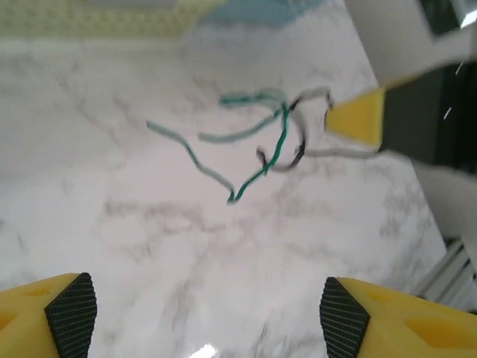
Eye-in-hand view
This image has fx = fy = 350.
1. If the pale green basket at (30, 5) is the target, which direction of camera turn would correct the aim, left or right?
left
2. If you swept your gaze across the photo from one side edge to the other, which edge, right or left, should you start from to reach the pale green basket at (30, 5) as late as possible?
right
